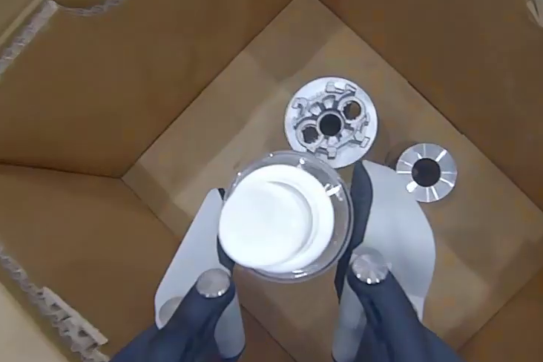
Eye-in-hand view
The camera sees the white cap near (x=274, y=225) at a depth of 3.8 in.
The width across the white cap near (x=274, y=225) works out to 1.2 in.
